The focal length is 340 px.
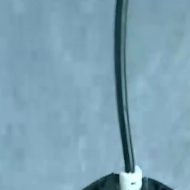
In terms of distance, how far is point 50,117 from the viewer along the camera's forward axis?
7.50 inches

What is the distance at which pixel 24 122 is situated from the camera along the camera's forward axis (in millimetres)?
192

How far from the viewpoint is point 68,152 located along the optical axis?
19.3cm

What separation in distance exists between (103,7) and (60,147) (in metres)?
0.077

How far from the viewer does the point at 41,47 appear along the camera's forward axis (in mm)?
184

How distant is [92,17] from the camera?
0.178m

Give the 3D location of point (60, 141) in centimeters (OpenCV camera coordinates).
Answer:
(-1.9, 2.5, 19.2)

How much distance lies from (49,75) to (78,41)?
0.076 ft

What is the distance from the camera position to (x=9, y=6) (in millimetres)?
180

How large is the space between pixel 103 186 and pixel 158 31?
3.56 inches

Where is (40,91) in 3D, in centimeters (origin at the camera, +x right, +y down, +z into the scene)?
(-2.7, -0.2, 18.8)

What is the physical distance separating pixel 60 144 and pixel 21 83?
3.8 centimetres

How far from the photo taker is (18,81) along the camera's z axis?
188 millimetres

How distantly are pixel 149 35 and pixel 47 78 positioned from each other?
0.057 meters

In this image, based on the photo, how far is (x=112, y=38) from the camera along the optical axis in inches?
7.05

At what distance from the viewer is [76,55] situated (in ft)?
0.600

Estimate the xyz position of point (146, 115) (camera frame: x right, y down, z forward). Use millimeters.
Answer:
(28, 11, 185)
